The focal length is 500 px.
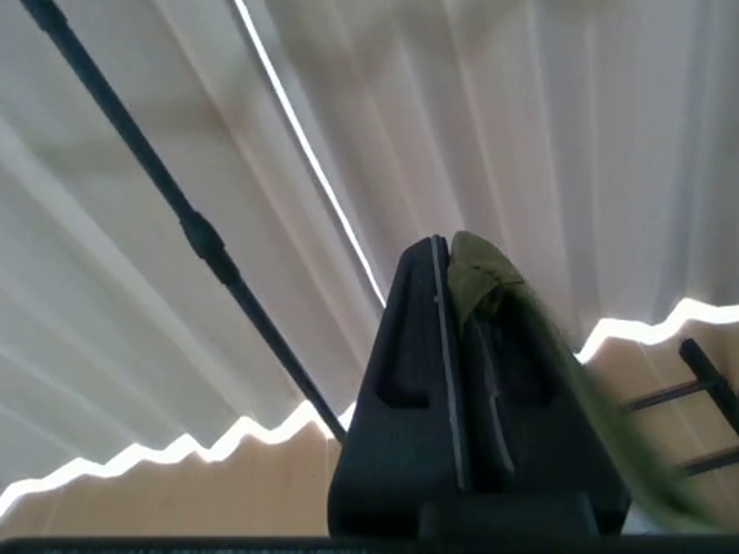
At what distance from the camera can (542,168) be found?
86.1 cm

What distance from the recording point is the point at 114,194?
2.799ft

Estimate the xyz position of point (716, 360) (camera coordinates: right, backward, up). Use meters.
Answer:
(0.790, -1.079, -0.191)

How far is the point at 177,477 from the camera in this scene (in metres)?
1.350

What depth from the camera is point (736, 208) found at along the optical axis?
0.932 meters

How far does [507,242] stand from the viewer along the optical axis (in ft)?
3.183

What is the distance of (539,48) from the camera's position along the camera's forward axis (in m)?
0.720

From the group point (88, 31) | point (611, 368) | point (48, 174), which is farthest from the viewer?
point (611, 368)

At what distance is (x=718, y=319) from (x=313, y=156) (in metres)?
1.021

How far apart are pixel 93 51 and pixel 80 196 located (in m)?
0.249

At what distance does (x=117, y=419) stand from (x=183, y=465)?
20.9 centimetres

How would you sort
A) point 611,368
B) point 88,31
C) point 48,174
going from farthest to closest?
point 611,368 → point 48,174 → point 88,31

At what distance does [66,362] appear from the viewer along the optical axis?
3.743 ft

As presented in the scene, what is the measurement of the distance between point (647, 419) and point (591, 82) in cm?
73.8

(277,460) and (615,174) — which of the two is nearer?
(615,174)

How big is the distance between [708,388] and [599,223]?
467 millimetres

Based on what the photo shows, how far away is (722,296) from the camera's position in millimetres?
1103

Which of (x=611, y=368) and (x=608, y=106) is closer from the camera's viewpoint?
(x=608, y=106)

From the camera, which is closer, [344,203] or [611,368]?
[344,203]

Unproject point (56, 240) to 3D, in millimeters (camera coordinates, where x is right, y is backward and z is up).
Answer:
(-546, -917, 64)

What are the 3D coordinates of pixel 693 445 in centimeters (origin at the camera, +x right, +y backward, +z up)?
(67.2, -98.6, -35.1)

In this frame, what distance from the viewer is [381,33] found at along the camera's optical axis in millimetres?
702

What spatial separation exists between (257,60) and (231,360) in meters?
0.693
